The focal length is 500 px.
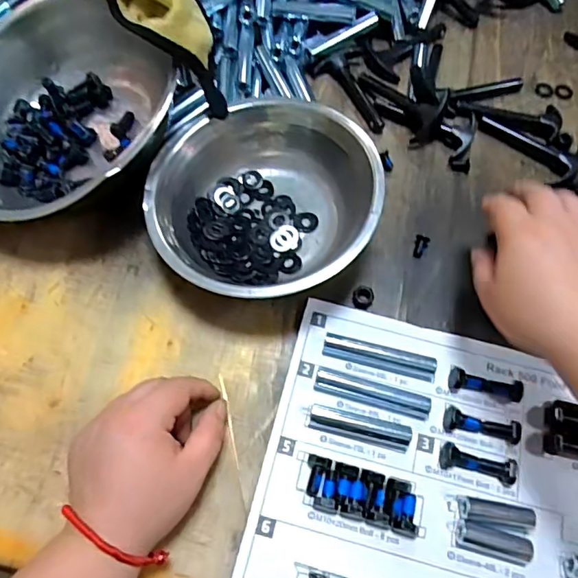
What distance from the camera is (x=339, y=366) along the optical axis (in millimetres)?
391

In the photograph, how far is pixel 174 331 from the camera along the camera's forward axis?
1.328 feet

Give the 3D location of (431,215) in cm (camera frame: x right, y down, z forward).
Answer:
(13.2, -6.8, 45.7)

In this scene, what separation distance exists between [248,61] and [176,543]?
1.438 ft

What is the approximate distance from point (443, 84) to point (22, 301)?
0.46 metres

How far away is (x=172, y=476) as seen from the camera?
0.32 m

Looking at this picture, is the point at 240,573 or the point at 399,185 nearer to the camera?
the point at 240,573

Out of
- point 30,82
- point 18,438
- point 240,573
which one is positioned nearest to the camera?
point 240,573

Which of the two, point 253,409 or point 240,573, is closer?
point 240,573

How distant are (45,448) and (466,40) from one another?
57.9 cm

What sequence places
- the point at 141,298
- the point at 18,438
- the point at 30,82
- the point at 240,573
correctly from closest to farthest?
the point at 240,573
the point at 18,438
the point at 141,298
the point at 30,82

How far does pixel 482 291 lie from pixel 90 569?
301 millimetres

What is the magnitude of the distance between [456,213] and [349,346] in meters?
0.17

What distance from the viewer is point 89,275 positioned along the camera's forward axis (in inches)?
16.63

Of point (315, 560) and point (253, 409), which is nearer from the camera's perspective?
point (315, 560)

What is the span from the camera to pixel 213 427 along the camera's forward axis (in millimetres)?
348

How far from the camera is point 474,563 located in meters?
0.34

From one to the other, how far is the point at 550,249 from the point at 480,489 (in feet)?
0.58

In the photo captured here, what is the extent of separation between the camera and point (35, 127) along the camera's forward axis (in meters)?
0.45

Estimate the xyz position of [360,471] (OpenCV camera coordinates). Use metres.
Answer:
(0.050, 0.129, 0.351)

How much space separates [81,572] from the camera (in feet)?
0.94

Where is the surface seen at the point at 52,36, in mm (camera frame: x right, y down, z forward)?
(-217, -232, 455)

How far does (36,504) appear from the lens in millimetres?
347
